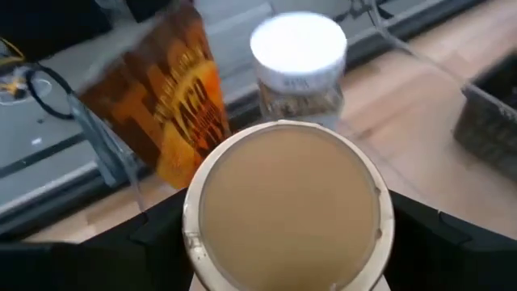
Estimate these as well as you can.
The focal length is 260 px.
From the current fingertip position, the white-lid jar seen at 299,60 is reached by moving 0.7 cm right, 5.2 cm up and 2.5 cm forward.
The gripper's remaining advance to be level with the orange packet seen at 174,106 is 3.3 cm.
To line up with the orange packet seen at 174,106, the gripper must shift left.
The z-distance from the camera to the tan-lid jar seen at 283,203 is 7.4 cm.
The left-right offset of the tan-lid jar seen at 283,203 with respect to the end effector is 0.4 cm left.
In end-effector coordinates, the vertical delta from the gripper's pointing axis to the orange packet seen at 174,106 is 3.0 cm up.
